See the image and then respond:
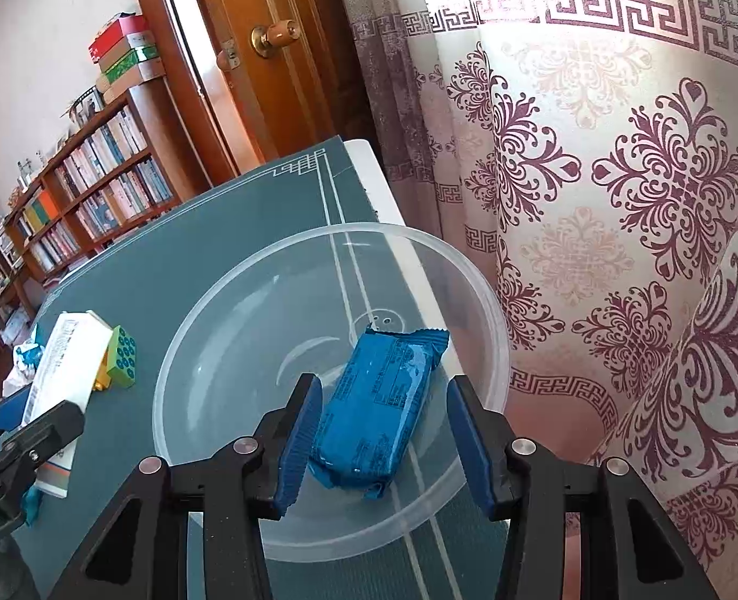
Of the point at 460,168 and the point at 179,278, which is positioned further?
the point at 460,168

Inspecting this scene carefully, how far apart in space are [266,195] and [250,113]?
0.228 m

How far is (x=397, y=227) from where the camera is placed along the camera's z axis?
9.28 inches

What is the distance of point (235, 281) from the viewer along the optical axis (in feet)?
0.835

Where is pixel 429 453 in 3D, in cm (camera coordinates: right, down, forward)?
(3.0, 7.9, 15.6)

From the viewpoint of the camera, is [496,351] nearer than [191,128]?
Yes

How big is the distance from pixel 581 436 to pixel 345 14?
1108 mm

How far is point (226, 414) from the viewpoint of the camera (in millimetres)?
204

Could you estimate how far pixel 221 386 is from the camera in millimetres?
221

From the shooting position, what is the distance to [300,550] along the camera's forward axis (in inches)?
4.24

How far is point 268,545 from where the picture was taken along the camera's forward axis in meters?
0.111

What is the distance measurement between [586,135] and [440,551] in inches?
9.64

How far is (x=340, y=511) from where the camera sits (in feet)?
0.475

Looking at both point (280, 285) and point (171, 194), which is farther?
point (171, 194)

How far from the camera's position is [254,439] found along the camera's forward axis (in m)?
0.080

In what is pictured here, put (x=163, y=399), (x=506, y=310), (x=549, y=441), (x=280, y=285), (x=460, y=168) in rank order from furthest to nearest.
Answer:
(x=460, y=168) → (x=549, y=441) → (x=506, y=310) → (x=280, y=285) → (x=163, y=399)

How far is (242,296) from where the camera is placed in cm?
25.6

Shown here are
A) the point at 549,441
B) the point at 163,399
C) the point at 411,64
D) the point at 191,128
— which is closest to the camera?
the point at 163,399

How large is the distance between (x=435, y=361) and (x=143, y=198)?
1.545 meters

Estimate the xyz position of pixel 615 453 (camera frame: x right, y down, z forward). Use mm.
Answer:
(122, 78, 119)

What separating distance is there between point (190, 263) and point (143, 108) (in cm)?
106.4

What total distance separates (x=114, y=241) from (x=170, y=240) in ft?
4.477

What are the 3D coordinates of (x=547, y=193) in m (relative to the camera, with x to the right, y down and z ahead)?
(0.124, -0.074, 0.198)
